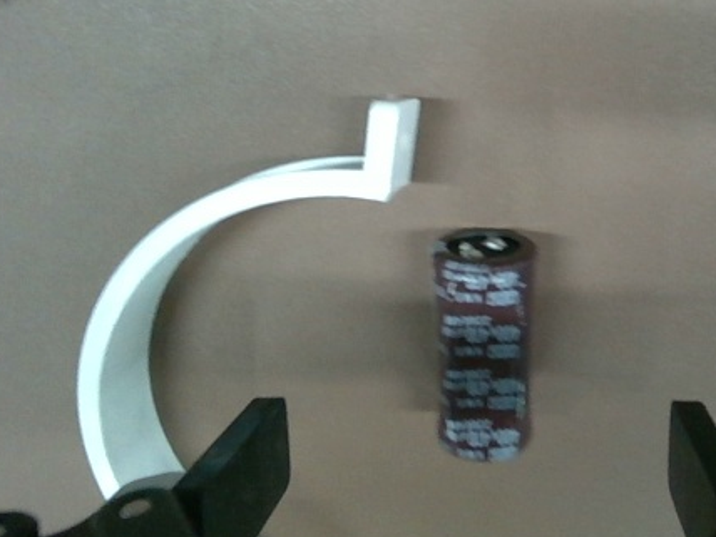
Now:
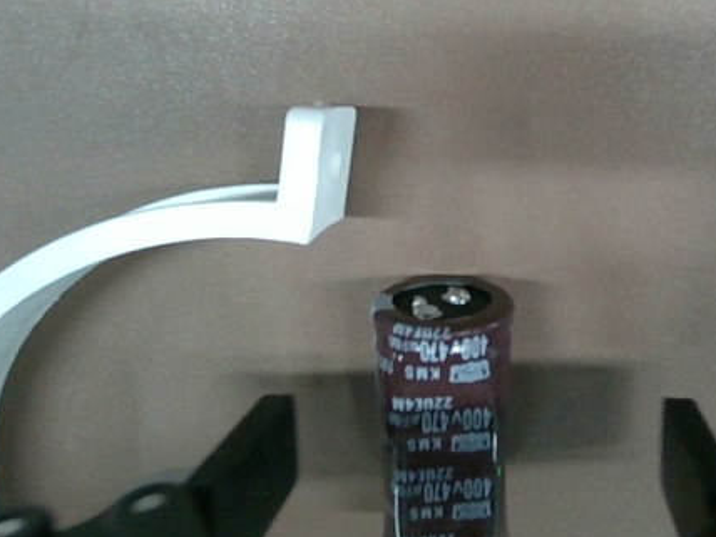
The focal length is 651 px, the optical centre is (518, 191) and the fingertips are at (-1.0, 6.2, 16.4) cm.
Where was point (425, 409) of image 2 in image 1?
[469, 325]
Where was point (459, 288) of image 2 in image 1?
[496, 238]
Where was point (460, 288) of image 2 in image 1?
[498, 238]
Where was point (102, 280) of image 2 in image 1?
[230, 227]
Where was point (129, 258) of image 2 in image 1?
[249, 212]
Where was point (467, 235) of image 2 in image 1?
[506, 197]
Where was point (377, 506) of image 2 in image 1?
[432, 405]
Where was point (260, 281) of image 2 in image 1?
[347, 229]
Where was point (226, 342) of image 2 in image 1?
[322, 273]
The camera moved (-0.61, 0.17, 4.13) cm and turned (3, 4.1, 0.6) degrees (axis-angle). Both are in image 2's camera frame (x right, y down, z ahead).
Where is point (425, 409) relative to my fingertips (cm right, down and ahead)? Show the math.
Match in image 1: (469, 325)
Lens distortion: small
Without the rotation = (469, 325) rotated by (-3, -4.1, -0.6) degrees = (423, 363)
Disparity in y = 363 - 409 = -46 px
Pixels from centre = 363 - 191 = 172 px
Depth = (focal length * move down - pixels from centre * move ahead) / disparity = (651 * 0.17 - 172 * 4.13) / (-46) = (110.67 - 710.36) / (-46) = -599.69 / (-46) = 13.0 cm
Right of the camera = (x - centre x) * depth / focal length = (425 - 518) * 13.0 / 651 = -1.9 cm
Down from the camera = (y - centre y) * depth / focal length = (409 - 191) * 13.0 / 651 = 4.4 cm
From the fingertips = (right, down, depth) - fingertips = (-1.9, 4.4, 13.0) - (-1.0, 6.2, 16.4) = (-0.9, -1.8, -3.4) cm
Between the fingers? no
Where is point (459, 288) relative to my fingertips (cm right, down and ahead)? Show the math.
Match in image 1: (496, 238)
Lens distortion: small
Without the rotation = (496, 238) rotated by (-3, -4.1, -0.6) degrees = (450, 273)
Disparity in y = 273 - 288 = -15 px
Pixels from centre = 273 - 191 = 82 px
Depth = (focal length * move down - pixels from centre * move ahead) / disparity = (651 * 0.17 - 82 * 4.13) / (-15) = (110.67 - 338.66) / (-15) = -227.99 / (-15) = 15.2 cm
Right of the camera = (x - centre x) * depth / focal length = (459 - 518) * 15.2 / 651 = -1.4 cm
Down from the camera = (y - centre y) * depth / focal length = (288 - 191) * 15.2 / 651 = 2.3 cm
From the fingertips = (right, down, depth) - fingertips = (-1.4, 2.3, 15.2) - (-1.0, 6.2, 16.4) = (-0.4, -3.9, -1.2) cm
Between the fingers? no
